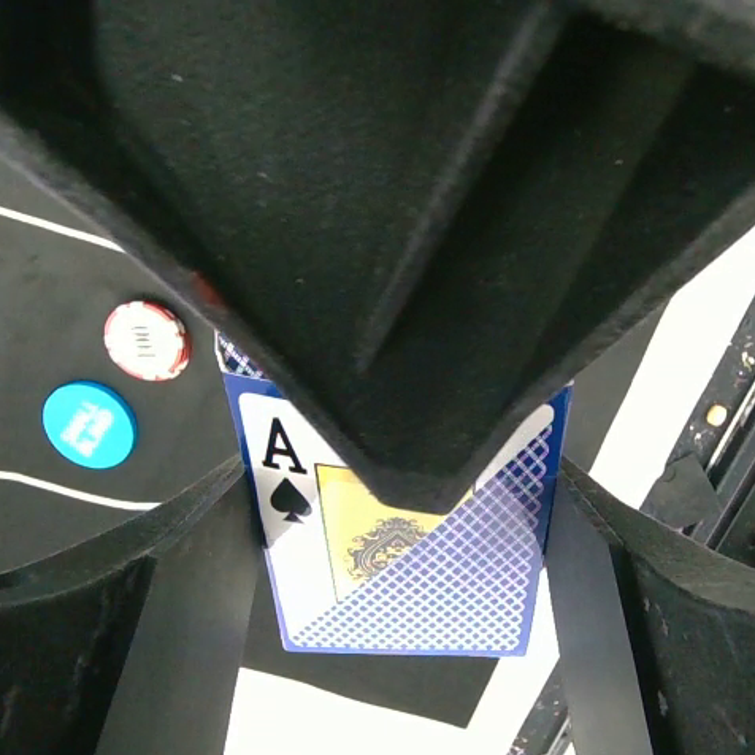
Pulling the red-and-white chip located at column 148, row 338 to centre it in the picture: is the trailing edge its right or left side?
Left
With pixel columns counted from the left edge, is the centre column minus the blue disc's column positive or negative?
Positive
